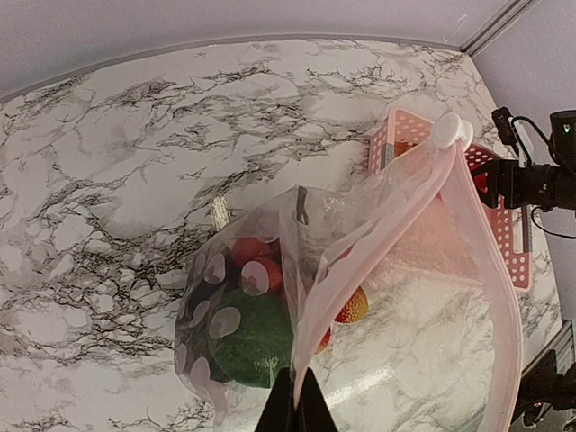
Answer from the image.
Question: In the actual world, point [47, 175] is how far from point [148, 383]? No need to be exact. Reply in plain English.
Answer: It comes to 12 inches.

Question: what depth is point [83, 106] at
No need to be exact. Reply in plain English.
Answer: Depth: 13 inches.

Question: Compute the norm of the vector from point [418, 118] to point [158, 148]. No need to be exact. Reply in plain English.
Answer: Looks like 14 inches.

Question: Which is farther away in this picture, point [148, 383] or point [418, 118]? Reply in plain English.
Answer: point [418, 118]

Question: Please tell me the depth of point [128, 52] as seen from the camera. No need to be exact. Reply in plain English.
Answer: 15 inches.

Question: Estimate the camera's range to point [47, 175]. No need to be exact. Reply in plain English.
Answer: Somewhere near 12 inches.

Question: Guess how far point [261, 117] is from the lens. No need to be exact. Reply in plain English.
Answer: It's about 16 inches away.

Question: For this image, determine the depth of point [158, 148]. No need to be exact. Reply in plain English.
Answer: Somewhere near 14 inches.

